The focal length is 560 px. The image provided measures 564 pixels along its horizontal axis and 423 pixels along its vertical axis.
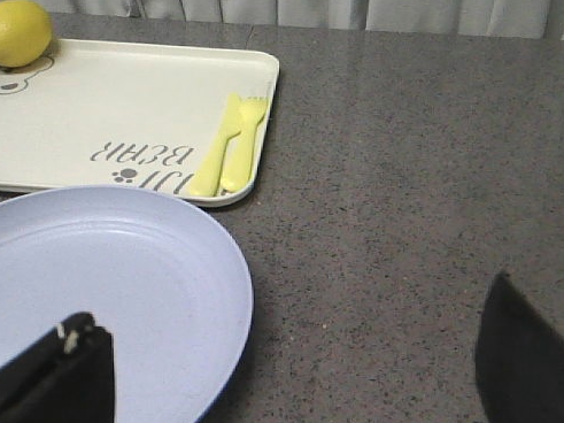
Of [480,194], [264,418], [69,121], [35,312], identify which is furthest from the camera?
[69,121]

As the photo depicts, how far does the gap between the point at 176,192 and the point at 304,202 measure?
0.337 feet

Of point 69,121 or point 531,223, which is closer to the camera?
point 531,223

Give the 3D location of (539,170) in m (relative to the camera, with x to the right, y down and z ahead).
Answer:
(0.220, -0.035, 0.487)

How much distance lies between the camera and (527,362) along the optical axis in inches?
3.72

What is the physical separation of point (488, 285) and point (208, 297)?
187 mm

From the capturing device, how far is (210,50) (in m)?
0.627

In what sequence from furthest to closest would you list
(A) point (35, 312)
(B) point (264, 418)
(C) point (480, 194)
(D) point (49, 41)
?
1. (D) point (49, 41)
2. (C) point (480, 194)
3. (A) point (35, 312)
4. (B) point (264, 418)

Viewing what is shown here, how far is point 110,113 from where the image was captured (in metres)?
0.541

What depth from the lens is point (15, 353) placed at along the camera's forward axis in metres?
0.335

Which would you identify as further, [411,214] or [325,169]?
[325,169]

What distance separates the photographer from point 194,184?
0.454 m

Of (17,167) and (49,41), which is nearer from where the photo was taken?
(17,167)

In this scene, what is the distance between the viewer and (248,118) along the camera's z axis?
1.730 ft

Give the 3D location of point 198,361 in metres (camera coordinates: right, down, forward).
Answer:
(-0.048, 0.085, 0.326)

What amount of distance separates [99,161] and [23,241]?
0.357ft

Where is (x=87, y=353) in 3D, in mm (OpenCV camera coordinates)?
(-35, 26, 105)

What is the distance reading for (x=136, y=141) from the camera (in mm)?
504

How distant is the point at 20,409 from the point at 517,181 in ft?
1.508

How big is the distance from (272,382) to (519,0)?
1.834 feet

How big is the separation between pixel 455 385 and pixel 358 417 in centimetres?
6.0

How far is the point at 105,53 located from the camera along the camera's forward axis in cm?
63.8

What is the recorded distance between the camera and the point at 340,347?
34.4cm
